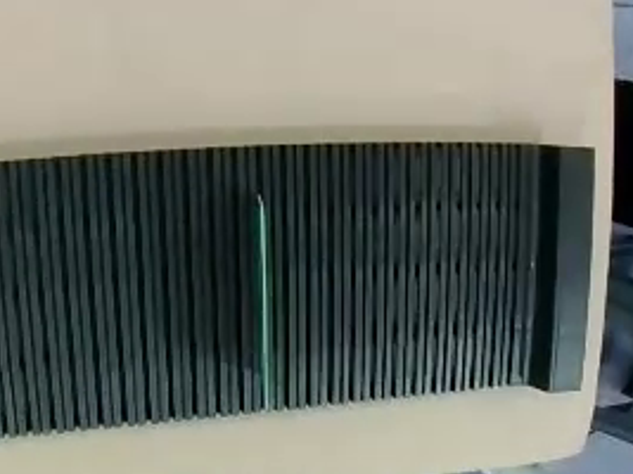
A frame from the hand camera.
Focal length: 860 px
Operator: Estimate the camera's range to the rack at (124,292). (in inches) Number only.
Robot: 20.6
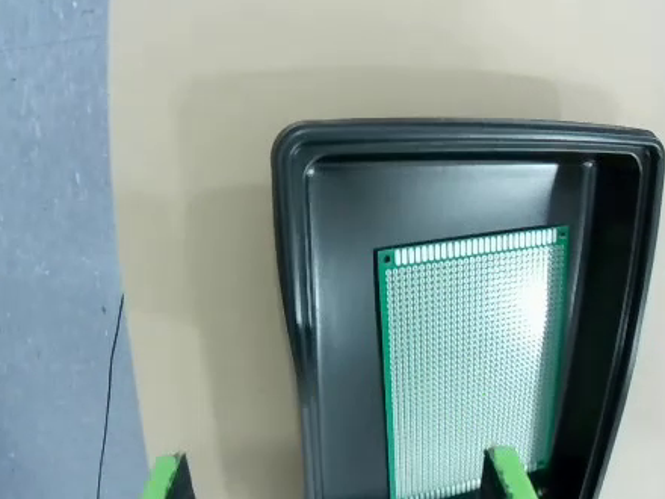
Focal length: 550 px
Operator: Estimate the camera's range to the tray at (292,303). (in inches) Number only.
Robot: 6.1
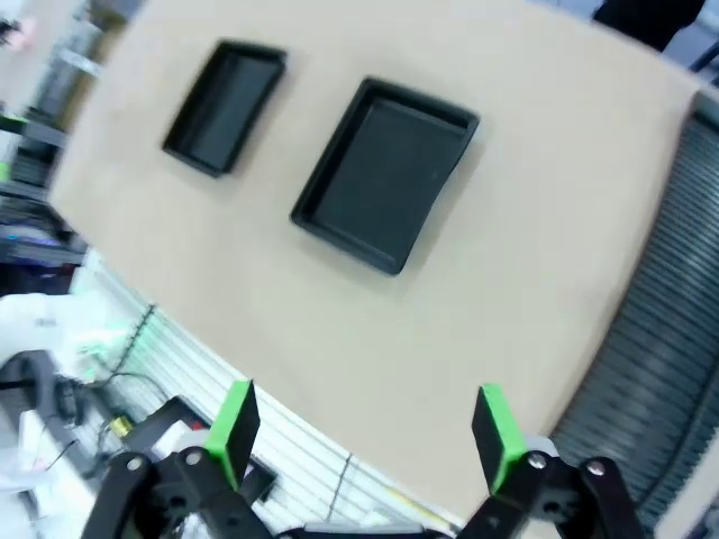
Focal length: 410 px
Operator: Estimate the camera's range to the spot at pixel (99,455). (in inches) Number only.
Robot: 29.4
